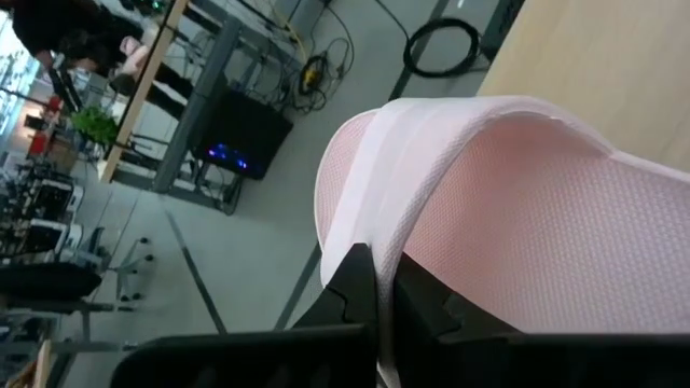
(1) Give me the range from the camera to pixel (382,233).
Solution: Pixel (382,233) sits 3.6 inches from the camera.
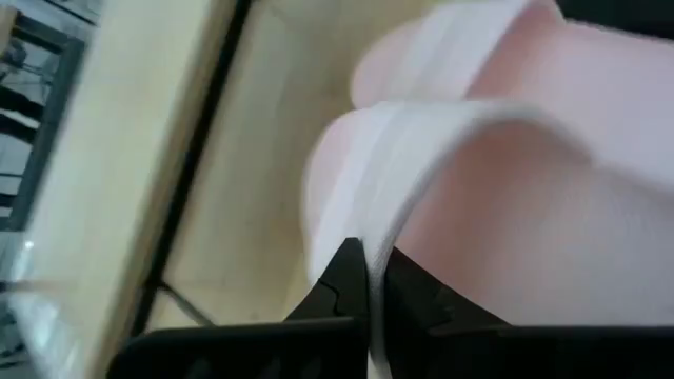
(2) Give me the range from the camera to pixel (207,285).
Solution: Pixel (207,285) sits 14.9 inches from the camera.
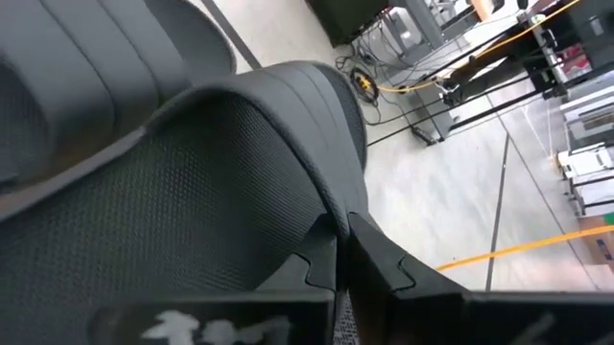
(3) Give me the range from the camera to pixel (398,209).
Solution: Pixel (398,209) sits 81.2 inches from the camera.
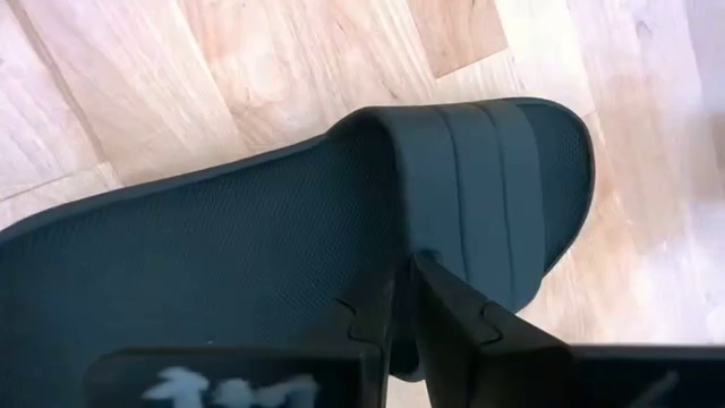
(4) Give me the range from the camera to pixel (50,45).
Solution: Pixel (50,45) sits 5.0 inches from the camera.
